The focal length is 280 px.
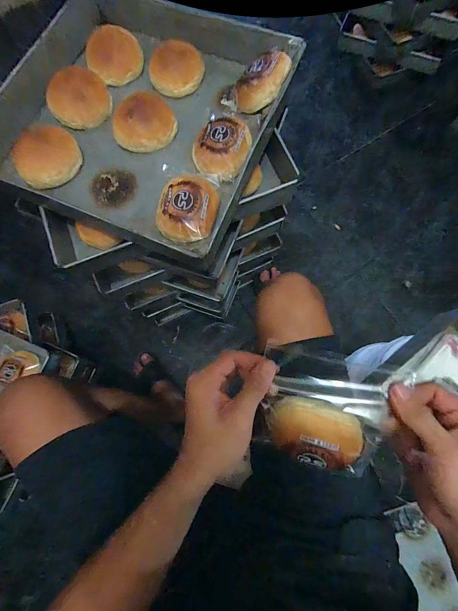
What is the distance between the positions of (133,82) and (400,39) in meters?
1.127

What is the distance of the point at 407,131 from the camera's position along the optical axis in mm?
1171

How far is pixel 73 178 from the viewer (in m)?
0.470

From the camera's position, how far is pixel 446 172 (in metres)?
1.112

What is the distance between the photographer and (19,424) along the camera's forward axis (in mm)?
401

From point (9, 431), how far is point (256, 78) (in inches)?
25.09

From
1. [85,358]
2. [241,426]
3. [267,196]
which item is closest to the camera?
[241,426]

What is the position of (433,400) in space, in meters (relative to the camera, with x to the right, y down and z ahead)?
(0.185, 0.087, 0.258)

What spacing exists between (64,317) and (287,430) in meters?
0.855

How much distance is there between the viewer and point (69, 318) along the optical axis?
35.82 inches

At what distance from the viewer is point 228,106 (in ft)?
1.624

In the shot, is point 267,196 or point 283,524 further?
point 267,196

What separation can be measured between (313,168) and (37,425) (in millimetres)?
1166

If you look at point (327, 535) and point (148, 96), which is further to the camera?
point (148, 96)

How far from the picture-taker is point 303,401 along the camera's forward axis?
0.294m

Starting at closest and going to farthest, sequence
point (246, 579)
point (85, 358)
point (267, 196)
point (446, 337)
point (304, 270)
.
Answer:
point (246, 579)
point (267, 196)
point (446, 337)
point (85, 358)
point (304, 270)

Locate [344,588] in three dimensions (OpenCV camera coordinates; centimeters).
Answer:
(13.7, 33.6, 33.8)

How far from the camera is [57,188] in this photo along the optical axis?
0.460 meters

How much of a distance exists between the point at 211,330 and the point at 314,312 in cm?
60.0

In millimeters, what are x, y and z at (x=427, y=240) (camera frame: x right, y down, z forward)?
(710, -231, 1016)

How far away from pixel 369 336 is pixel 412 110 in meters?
0.948

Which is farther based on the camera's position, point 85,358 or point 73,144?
point 85,358

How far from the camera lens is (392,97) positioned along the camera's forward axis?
1.191m
